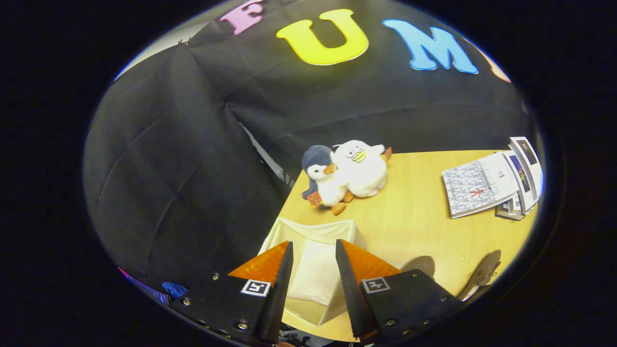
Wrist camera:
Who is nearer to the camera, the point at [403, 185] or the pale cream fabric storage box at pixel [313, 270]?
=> the pale cream fabric storage box at pixel [313, 270]
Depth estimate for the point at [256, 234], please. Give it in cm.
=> 90.8 centimetres
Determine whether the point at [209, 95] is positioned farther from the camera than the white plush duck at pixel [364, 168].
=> yes
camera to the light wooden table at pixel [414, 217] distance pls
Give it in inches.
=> 14.6 inches
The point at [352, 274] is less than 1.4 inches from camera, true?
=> no
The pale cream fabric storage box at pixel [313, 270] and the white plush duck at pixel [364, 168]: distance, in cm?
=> 36.3 centimetres
